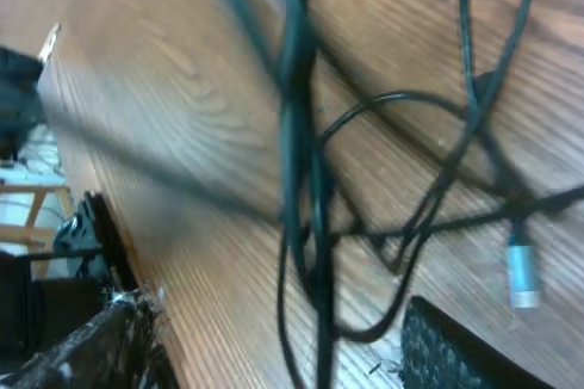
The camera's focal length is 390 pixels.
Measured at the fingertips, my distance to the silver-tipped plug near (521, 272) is 5.6 in.
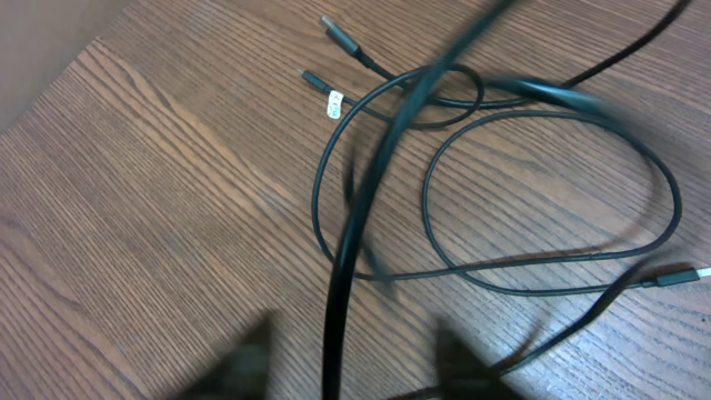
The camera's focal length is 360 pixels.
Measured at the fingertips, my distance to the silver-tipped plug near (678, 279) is 8.4 in.
